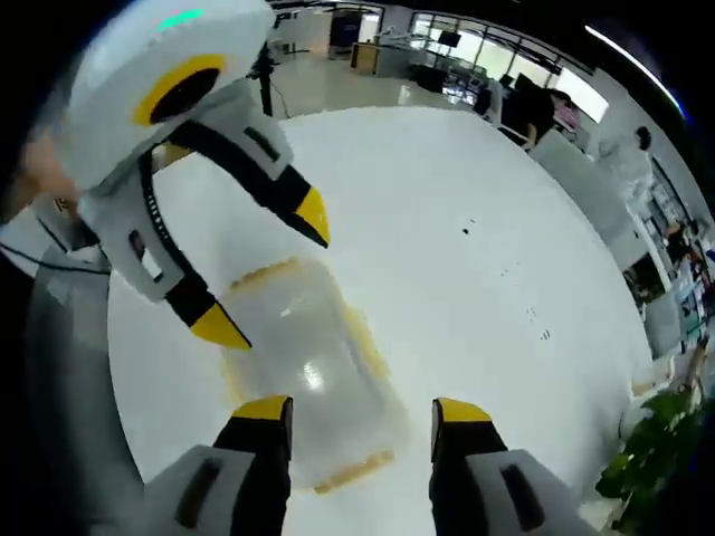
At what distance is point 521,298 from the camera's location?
291 millimetres

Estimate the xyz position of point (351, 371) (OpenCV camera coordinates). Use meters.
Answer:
(-0.008, 0.087, 0.229)

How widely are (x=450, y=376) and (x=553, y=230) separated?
0.437 meters

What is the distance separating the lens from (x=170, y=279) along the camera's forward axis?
0.278 feet

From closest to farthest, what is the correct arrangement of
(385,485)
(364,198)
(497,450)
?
(497,450) < (385,485) < (364,198)

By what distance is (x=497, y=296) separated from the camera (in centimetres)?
28.8

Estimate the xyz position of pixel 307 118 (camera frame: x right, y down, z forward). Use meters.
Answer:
(-0.133, -0.435, 0.486)

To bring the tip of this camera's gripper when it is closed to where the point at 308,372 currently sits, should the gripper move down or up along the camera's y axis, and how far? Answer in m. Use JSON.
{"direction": "down", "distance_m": 0.032}

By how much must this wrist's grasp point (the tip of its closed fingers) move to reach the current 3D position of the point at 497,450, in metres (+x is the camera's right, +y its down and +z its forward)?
(0.032, -0.004, -0.078)

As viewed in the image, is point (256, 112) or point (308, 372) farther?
point (308, 372)

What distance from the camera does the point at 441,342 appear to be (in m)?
0.252

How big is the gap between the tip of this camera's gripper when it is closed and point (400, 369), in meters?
0.116

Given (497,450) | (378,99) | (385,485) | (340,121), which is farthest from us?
(378,99)

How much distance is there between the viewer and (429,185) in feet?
1.249

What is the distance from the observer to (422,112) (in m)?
0.590

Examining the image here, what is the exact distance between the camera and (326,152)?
404mm

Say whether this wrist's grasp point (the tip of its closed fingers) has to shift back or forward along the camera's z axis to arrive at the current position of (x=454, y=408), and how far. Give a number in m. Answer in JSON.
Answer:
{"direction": "back", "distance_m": 0.044}

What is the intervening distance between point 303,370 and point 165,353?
18.1cm

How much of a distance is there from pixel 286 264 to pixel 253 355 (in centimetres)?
11.7

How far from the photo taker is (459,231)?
0.334 m

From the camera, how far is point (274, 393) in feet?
0.689

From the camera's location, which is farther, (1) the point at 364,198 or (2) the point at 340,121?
(2) the point at 340,121

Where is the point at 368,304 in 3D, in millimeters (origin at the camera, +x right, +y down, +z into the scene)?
(10, 20, 265)

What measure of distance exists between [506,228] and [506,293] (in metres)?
0.143

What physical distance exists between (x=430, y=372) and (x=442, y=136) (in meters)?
0.579

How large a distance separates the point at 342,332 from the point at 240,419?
0.566ft

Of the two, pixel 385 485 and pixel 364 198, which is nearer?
pixel 385 485
